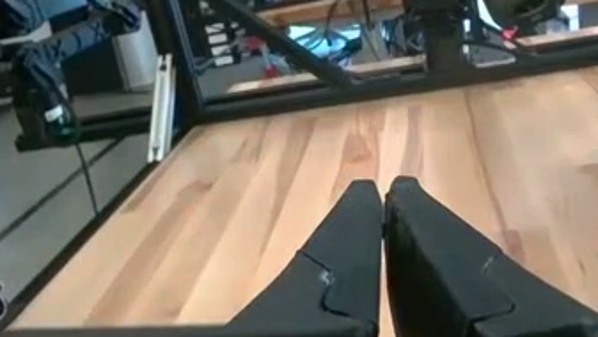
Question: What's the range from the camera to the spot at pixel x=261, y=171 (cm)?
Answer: approx. 62.6cm

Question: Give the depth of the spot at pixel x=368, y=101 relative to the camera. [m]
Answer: approx. 0.761m

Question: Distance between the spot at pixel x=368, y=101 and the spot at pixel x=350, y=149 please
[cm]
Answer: approx. 15.3cm

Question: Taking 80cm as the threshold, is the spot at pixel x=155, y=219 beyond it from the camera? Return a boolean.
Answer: false

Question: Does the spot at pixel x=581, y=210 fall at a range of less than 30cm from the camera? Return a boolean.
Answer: false

